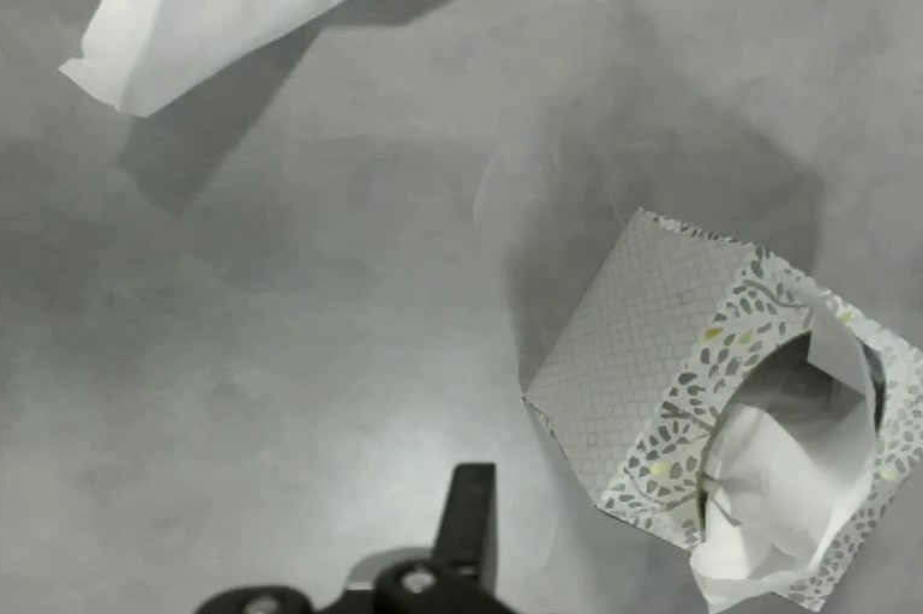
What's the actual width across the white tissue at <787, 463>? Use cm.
5.5 cm

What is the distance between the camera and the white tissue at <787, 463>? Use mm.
294 mm

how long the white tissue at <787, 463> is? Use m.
0.109 m

